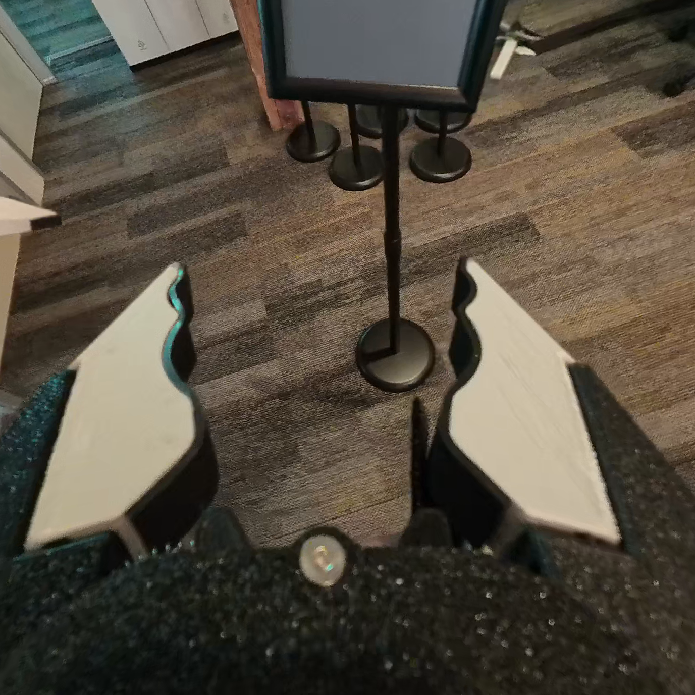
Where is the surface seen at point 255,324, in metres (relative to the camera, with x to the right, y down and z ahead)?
(-0.329, -0.098, 1.408)

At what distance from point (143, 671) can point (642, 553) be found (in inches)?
2.52

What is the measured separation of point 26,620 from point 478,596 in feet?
0.179

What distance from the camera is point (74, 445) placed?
0.071 m

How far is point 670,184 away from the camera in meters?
1.434

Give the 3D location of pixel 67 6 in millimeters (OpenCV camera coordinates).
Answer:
(-2106, -2578, 2644)

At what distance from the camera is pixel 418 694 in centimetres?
4.6

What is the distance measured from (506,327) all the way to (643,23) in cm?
263.4

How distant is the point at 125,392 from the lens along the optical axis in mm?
80

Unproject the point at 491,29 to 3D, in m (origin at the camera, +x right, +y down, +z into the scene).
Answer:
(0.144, -0.323, 0.378)

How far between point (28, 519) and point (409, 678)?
0.183ft

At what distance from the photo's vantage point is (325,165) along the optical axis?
5.488 feet

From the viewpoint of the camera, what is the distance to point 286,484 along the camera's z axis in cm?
119.5

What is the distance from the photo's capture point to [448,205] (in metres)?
1.514

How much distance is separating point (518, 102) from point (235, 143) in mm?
1284

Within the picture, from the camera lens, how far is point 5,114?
71.09 inches

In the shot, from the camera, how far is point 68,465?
6.8 cm
